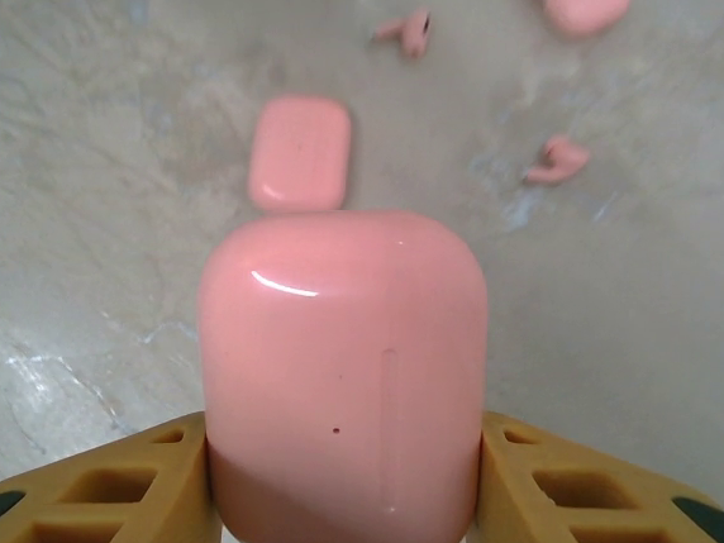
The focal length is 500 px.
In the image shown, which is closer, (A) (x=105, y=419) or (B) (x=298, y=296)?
(B) (x=298, y=296)

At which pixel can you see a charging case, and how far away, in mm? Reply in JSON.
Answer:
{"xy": [342, 375], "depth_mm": 70}

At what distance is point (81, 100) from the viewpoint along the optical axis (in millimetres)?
237

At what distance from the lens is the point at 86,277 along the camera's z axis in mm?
220

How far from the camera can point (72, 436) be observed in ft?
0.67

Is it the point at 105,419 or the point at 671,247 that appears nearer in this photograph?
the point at 105,419

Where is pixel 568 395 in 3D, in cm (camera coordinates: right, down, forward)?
(9.5, 5.7, 23.4)

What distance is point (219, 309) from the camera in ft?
0.23

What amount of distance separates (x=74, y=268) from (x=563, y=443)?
216 mm

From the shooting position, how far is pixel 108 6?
24.9cm

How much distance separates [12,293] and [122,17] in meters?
0.15

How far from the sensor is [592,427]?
23.2cm

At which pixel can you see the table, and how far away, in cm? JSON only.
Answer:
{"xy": [67, 147], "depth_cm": 23.1}

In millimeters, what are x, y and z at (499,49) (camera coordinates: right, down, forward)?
(75, -121, 270)

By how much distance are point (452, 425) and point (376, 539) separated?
0.83 inches

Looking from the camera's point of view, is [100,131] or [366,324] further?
[100,131]

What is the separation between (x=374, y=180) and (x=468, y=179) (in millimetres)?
48

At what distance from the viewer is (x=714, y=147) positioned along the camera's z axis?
27.2 centimetres

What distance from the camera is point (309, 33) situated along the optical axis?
10.21 inches
